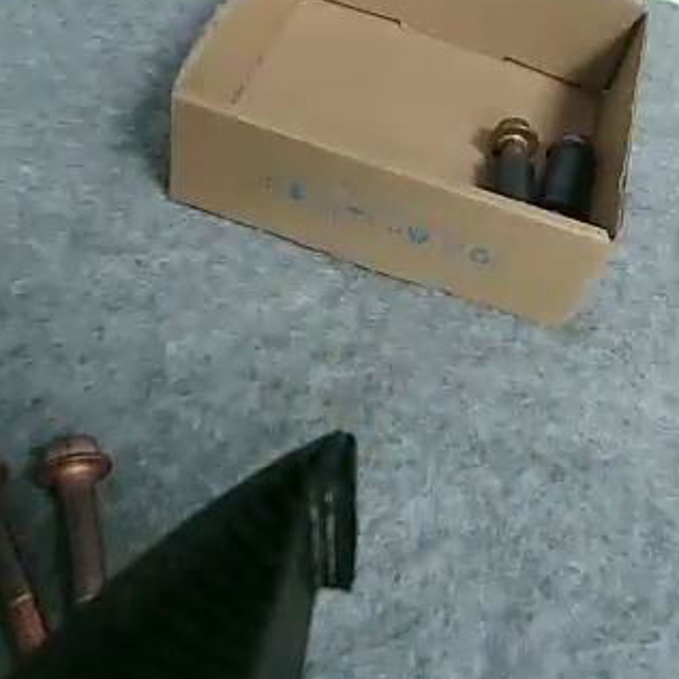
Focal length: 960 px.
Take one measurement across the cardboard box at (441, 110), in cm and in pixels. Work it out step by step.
Real span ≈ 15.2 cm
Opposite edges: (203, 32), (624, 171)
Span in the image = √((624 − 203)² + (171 − 32)²) = 443 px
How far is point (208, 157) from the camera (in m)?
0.313
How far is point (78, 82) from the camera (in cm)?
35.8
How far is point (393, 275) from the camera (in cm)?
33.6
